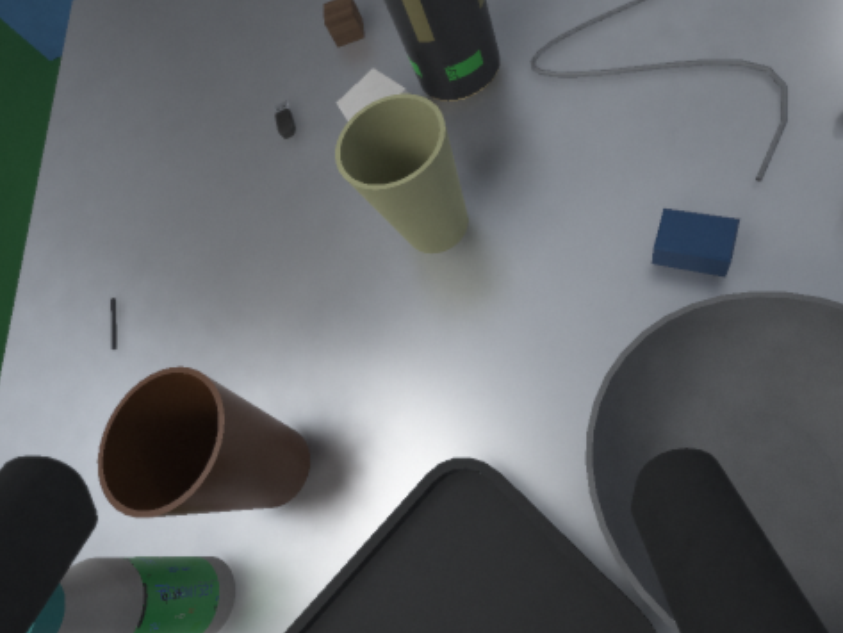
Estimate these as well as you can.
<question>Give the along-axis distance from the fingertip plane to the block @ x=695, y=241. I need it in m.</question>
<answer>About 0.225 m along the axis.</answer>
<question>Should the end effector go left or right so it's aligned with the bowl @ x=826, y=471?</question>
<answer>Right, as far as I can tell.</answer>
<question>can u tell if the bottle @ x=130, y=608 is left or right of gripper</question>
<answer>Going by the photo, left.</answer>
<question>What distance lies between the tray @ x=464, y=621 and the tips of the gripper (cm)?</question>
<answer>Around 24.3 cm, I'd say.</answer>
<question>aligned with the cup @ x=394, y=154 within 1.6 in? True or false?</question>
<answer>True.</answer>
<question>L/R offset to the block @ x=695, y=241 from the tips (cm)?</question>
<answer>It's 15.7 cm to the right.</answer>
